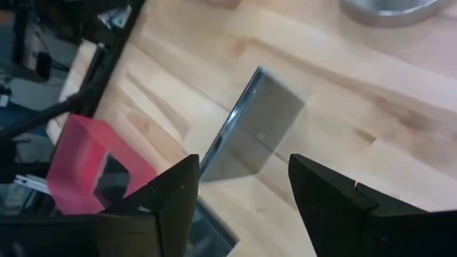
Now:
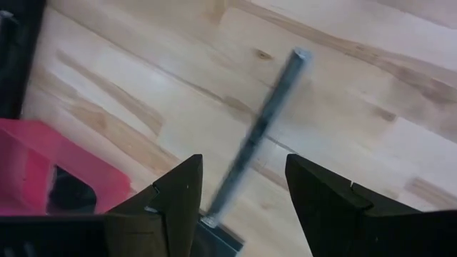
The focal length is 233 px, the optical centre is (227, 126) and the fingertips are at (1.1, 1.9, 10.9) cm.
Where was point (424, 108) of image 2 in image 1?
[400, 133]
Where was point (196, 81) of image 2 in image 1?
[217, 98]
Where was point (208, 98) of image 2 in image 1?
[224, 111]
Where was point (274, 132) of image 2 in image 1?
[272, 143]
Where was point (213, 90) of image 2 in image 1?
[228, 106]
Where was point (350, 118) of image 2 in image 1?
[336, 138]
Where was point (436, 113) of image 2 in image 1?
[410, 138]
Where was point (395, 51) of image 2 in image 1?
[375, 83]
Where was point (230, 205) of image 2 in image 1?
[231, 205]
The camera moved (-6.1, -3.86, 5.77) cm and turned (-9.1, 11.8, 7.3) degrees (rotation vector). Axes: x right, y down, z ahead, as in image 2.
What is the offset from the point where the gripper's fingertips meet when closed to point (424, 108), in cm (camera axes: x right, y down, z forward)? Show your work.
Match in image 1: (400, 133)
Lens distortion: small
With the camera's turn undone = (400, 133) rotated by (9.1, -11.8, -7.3) degrees = (334, 80)
Parallax in x = 334 - 424 = -90 px
Pixels from centre = 334 - 227 = 107 px
Depth = (focal length · move right - pixels from centre · move ahead) / parallax = (233 · (-6.1) - 107 · 5.77) / (-90) = (-1421.3 - 617.39) / (-90) = -2038.69 / (-90) = 22.7 cm
Right of the camera ≈ 19.5 cm
Down from the camera ≈ -1.8 cm
From the fingertips = (right, down, depth) - fingertips = (19.5, -1.8, 22.7) - (1.1, 1.9, 10.9) = (18.4, -3.7, 11.8) cm
Between the fingers? no
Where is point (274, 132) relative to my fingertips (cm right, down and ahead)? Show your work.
Match in image 1: (272, 143)
Lens distortion: small
With the camera's turn undone = (272, 143) rotated by (9.1, -11.8, -7.3) degrees = (223, 103)
Parallax in x = 223 - 274 = -51 px
Pixels from centre = 223 - 227 = -4 px
Depth = (focal length · move right - pixels from centre · move ahead) / parallax = (233 · (-6.1) - (-4) · 5.77) / (-51) = (-1421.3 - (-23.08)) / (-51) = -1398.22 / (-51) = 27.4 cm
Right of the camera = (x - centre x) · depth / focal length = (274 - 227) · 27.4 / 233 = 5.5 cm
Down from the camera = (y - centre y) · depth / focal length = (132 - 126) · 27.4 / 233 = 0.7 cm
From the fingertips = (right, down, depth) - fingertips = (5.5, 0.7, 27.4) - (1.1, 1.9, 10.9) = (4.4, -1.2, 16.5) cm
Between the fingers? no
